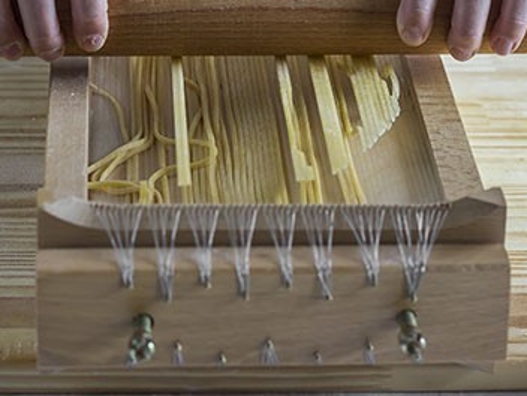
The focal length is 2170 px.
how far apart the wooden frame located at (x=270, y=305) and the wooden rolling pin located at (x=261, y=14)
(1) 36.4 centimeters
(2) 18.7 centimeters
2
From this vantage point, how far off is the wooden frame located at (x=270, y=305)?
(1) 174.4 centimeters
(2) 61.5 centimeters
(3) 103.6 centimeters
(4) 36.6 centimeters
3
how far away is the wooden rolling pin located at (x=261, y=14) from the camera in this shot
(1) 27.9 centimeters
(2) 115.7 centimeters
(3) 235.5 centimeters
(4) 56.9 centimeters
2
